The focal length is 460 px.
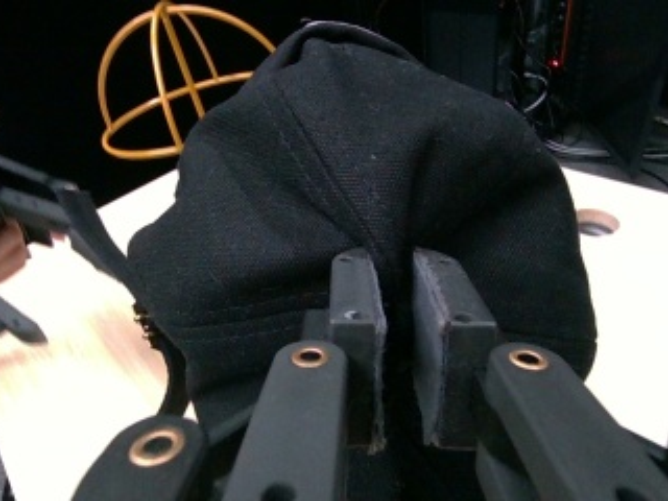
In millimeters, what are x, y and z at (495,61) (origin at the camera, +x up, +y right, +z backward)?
(568, 487, -1345)

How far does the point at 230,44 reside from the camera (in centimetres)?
130.4

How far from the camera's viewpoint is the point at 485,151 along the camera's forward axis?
119 mm

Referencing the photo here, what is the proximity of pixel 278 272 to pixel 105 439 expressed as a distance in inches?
12.92

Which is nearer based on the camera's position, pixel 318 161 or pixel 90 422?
pixel 318 161

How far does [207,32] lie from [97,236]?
44.61 inches

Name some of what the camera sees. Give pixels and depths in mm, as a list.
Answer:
- black cloth cap (374, 188): 110 mm

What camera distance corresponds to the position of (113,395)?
15.39 inches

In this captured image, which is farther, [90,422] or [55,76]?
[55,76]

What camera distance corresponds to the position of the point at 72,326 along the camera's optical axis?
1.547 ft

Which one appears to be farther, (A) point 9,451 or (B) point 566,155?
(B) point 566,155

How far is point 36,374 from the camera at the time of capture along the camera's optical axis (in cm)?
42.7

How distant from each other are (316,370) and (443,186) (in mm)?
69

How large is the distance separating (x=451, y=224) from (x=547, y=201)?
3.2cm

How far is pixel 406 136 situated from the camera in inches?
4.58

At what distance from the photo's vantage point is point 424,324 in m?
0.089

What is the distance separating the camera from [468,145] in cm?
11.8

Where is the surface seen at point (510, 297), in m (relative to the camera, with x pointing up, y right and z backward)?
(-0.013, 0.050, -0.128)
